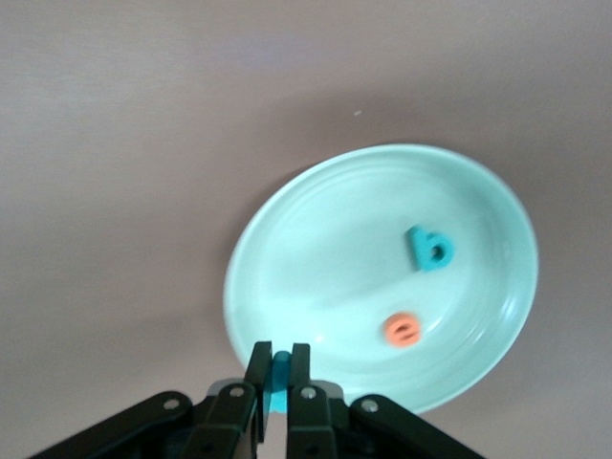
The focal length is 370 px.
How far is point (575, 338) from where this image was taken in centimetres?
28.6

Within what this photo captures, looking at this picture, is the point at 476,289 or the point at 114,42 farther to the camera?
the point at 476,289

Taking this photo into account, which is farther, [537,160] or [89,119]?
[537,160]

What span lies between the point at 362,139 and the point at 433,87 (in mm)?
50

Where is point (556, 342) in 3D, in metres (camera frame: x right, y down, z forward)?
(0.193, 0.087, 0.286)

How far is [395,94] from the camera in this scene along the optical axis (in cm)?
21.3

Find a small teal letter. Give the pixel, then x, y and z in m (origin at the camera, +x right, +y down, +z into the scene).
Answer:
(278,380), at (-0.012, 0.060, 0.149)

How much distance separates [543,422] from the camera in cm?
31.5

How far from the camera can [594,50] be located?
8.35 inches

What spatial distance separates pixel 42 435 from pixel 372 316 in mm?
269

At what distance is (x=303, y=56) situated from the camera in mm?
203

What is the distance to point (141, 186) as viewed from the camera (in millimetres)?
222

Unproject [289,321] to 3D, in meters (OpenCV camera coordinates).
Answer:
(-0.013, 0.063, 0.258)

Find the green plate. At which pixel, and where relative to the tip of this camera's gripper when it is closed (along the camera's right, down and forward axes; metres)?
[316,250], offset (0.016, -0.047, 0.077)

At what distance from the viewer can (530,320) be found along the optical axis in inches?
10.90

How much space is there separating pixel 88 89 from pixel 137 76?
2.8 cm

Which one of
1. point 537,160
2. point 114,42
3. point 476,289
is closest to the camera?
point 114,42

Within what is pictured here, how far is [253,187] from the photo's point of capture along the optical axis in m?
0.227

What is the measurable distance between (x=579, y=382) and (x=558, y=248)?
0.130 m
